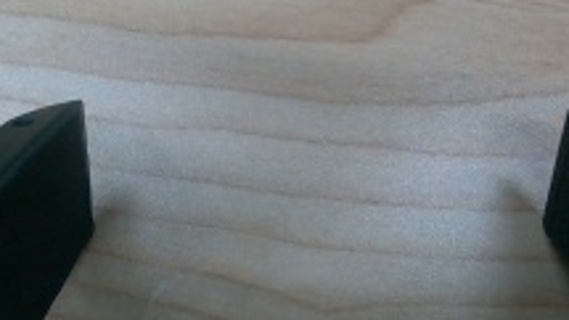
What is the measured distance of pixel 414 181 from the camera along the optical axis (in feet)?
0.399

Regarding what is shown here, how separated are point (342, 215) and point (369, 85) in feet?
0.100

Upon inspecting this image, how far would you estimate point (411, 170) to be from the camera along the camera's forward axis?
0.402ft

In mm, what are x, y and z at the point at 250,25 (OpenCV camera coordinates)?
(-8, -32, 134)

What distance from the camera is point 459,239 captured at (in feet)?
0.386

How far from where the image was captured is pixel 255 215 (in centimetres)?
11.8

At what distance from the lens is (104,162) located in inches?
4.85

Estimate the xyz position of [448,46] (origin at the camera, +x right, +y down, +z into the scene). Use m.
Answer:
(0.038, -0.026, 0.132)

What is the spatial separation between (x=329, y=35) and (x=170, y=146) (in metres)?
0.045

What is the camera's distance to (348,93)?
12.8cm

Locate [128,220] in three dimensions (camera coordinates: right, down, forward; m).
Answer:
(-0.032, 0.012, 0.118)

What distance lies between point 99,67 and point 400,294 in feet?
0.268

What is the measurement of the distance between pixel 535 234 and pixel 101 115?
94 mm

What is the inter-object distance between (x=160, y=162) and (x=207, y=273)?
2.6 centimetres

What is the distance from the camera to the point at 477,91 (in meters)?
0.129

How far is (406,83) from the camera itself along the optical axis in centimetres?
12.9

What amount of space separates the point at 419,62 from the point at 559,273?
0.052 meters

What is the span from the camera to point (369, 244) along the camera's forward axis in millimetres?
117
